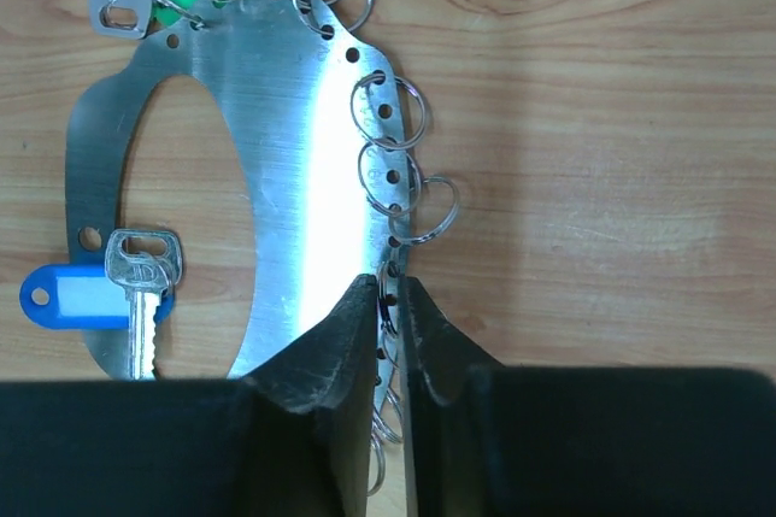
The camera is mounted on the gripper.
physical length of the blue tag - 0.034 metres
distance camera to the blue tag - 0.173 metres
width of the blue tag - 0.022 metres
